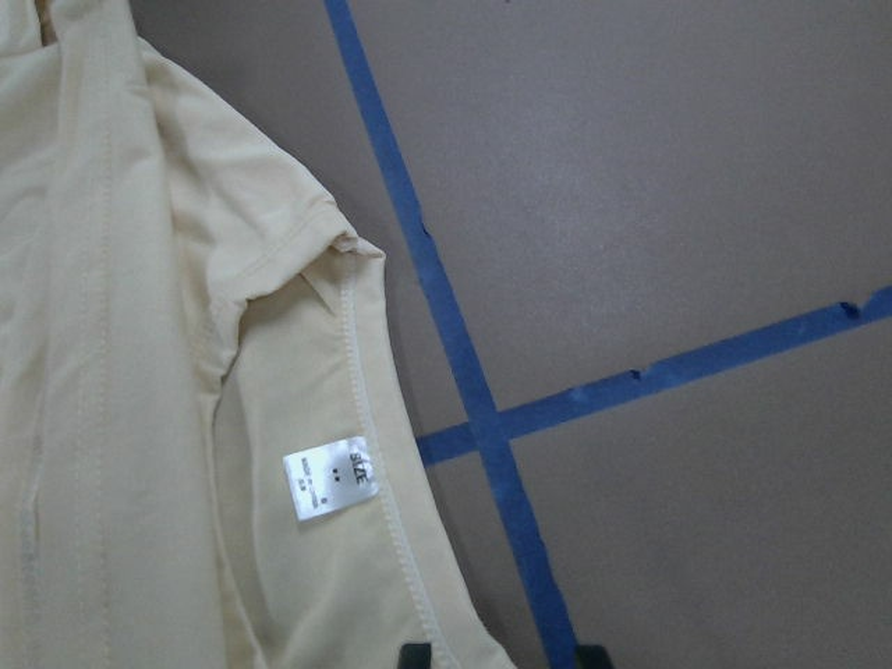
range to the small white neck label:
20 centimetres
